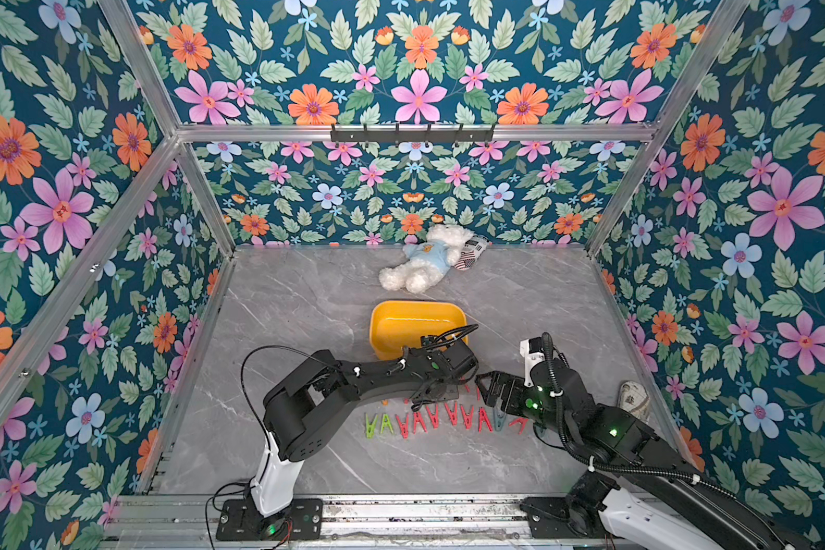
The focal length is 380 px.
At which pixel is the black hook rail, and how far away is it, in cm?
(364, 135), 93.7 cm
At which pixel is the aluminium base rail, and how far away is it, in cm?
(382, 517), 76.5 cm
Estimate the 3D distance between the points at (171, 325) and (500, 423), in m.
0.85
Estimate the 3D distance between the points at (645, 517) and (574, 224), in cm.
84.0
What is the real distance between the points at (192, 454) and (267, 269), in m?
0.54
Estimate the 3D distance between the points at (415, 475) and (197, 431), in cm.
50.1
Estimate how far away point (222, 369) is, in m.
0.97
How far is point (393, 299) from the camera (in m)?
1.07
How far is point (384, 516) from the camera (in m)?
0.76
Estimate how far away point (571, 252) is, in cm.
122.5
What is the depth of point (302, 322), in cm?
105.1
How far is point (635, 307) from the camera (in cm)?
107.4
